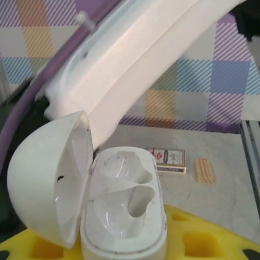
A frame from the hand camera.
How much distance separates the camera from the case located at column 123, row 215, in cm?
6.3 cm

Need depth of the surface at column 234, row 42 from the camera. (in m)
0.624 m

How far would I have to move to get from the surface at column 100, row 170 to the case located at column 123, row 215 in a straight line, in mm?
19 mm

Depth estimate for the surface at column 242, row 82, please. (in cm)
66.7 cm

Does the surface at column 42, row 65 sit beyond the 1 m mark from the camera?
nope

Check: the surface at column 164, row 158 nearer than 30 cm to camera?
nope

